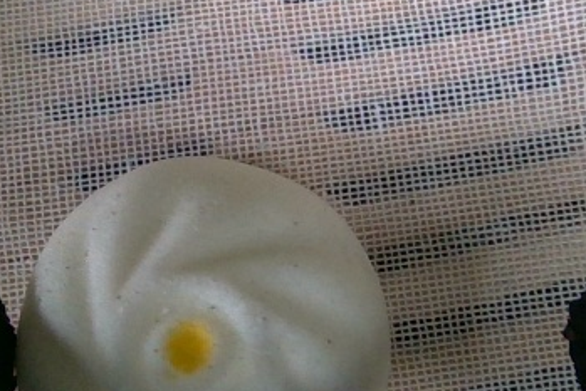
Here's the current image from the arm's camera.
- Quick one: lateral offset from the jaws to the cream-white bun (centimetres)? Tell me briefly.
- Maybe 1.1 cm to the left.
- Camera distance of the cream-white bun (centimetres)? Tell me briefly.
- Depth: 8.4 cm.
